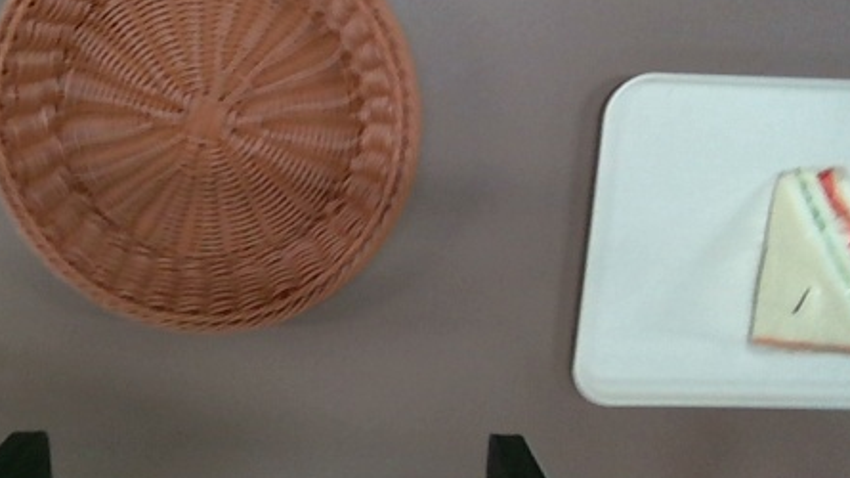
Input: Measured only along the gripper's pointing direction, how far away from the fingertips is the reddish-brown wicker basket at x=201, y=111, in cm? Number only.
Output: 38.2
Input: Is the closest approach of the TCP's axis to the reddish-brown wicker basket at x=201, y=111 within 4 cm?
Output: No.
